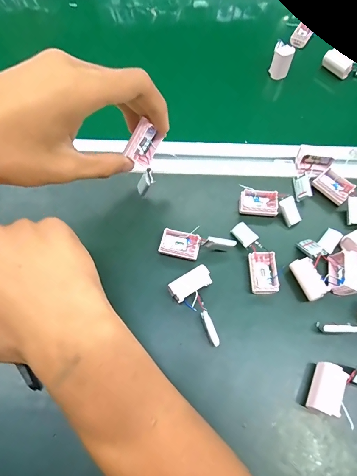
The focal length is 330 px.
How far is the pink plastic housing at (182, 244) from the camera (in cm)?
29.1
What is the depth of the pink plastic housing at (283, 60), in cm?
39.2
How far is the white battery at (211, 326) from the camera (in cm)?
25.9
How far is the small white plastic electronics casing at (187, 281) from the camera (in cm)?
27.1
